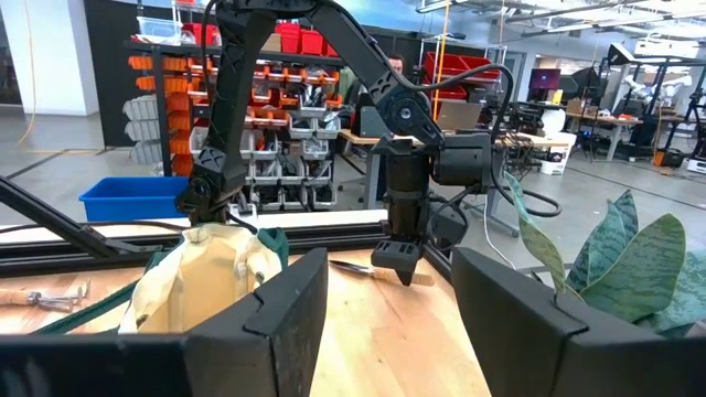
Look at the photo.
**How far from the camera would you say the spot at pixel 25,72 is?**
4.23m

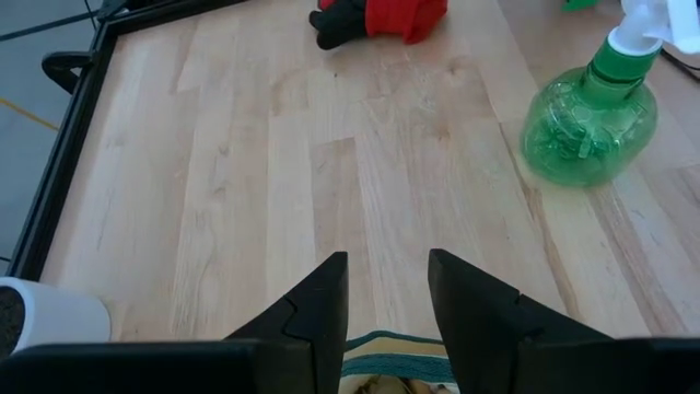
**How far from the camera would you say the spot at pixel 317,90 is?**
0.40m

